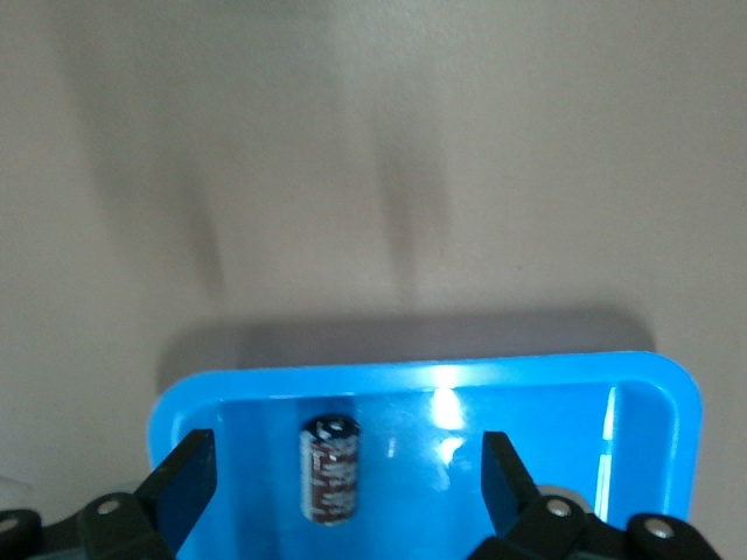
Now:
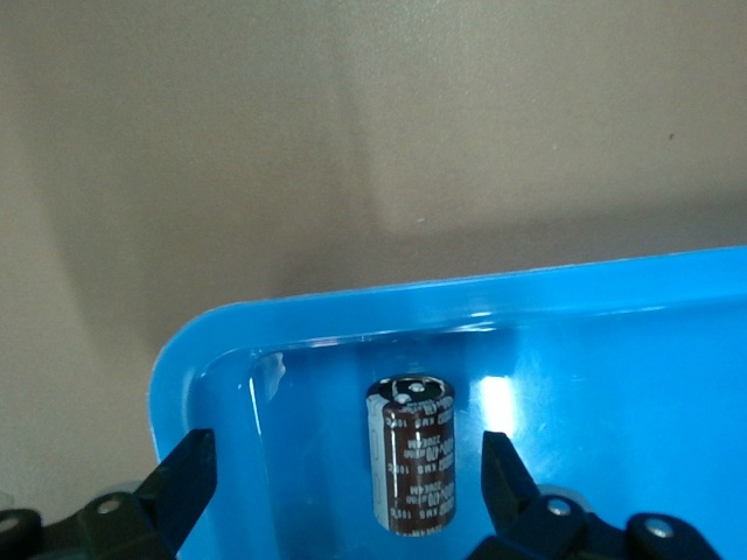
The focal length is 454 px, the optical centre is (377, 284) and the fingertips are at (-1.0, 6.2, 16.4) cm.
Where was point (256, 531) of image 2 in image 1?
[218, 518]
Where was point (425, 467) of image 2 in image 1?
[335, 482]
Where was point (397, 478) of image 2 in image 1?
[316, 488]
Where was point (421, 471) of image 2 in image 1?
[333, 484]
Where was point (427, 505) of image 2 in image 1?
[335, 506]
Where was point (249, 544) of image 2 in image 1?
[213, 527]
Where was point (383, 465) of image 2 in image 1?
[308, 479]
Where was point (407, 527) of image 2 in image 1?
[322, 520]
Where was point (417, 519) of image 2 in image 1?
[328, 515]
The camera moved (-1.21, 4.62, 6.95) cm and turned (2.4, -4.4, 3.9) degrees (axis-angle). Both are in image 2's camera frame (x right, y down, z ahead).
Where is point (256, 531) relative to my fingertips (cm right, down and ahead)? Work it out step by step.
Match in image 1: (218, 518)
Lens distortion: small, but there's too little parallax to triangulate reliably
Depth by eye ~ 17.2 cm
Right of the camera = (x - centre x) * depth / focal length = (256 - 377) * 17.2 / 454 = -4.6 cm
Down from the camera = (y - centre y) * depth / focal length = (531 - 284) * 17.2 / 454 = 9.4 cm
From the fingertips = (right, down, depth) - fingertips = (-4.6, 9.4, 17.2) - (-1.0, 6.2, 16.4) = (-3.6, 3.2, 0.8) cm
Between the fingers? no
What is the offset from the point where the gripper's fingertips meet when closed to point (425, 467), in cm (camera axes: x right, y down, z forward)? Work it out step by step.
Match in image 1: (335, 482)
Lens distortion: small
Corrected for the turn = (335, 482) rotated by (-2.4, 4.4, -3.9) degrees = (384, 506)
Shift in x = 384 - 425 = -41 px
Pixels from centre = 384 - 377 = 7 px
Depth = (focal length * move right - pixels from centre * move ahead) / shift = (454 * (-1.21) - 7 * 6.95) / (-41) = (-549.34 - 48.65) / (-41) = -597.99 / (-41) = 14.6 cm
Right of the camera = (x - centre x) * depth / focal length = (425 - 377) * 14.6 / 454 = 1.5 cm
Down from the camera = (y - centre y) * depth / focal length = (467 - 284) * 14.6 / 454 = 5.9 cm
From the fingertips = (right, down, depth) - fingertips = (1.5, 5.9, 14.6) - (-1.0, 6.2, 16.4) = (2.5, -0.3, -1.8) cm
Between the fingers? maybe
